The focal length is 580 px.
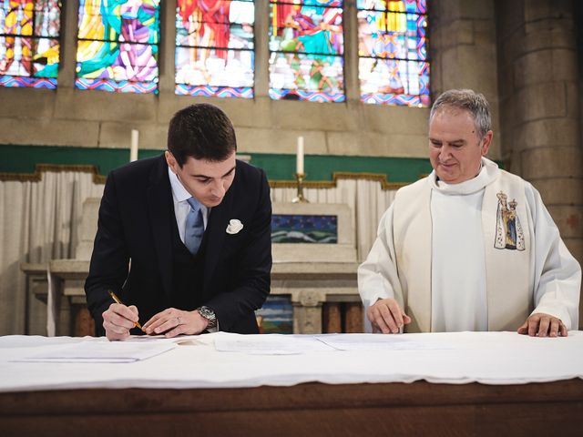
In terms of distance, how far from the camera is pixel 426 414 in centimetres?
114

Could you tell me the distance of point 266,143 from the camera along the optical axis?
846 centimetres

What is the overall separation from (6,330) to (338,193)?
15.9ft

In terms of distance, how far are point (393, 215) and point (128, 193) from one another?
4.60 feet

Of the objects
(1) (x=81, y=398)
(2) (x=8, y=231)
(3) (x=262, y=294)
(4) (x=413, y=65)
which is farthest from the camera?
(4) (x=413, y=65)

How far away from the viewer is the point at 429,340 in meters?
1.87

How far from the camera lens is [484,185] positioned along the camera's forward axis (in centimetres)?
294

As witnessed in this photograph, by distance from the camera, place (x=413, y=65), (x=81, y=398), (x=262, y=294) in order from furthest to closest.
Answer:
(x=413, y=65) → (x=262, y=294) → (x=81, y=398)

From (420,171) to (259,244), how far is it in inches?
265

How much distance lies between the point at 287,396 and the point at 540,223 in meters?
2.15

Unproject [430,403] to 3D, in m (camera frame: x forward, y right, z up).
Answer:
(1.14, 0.27, -0.37)

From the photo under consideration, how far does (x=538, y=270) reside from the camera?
2.77 metres

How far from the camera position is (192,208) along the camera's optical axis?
7.72 feet

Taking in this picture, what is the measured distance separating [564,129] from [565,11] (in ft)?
5.76

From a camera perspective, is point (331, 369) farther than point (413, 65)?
No

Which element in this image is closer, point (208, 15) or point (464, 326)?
point (464, 326)

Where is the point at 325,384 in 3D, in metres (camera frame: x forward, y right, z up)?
(1.12, 0.07, -0.32)

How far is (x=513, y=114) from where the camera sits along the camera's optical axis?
8664 millimetres

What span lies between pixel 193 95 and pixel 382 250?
20.6 feet

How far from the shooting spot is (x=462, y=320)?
9.15 feet

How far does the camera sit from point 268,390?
1104 millimetres

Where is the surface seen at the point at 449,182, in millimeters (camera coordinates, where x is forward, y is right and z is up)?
(2998, 821, 187)

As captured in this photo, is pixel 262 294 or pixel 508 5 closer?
pixel 262 294
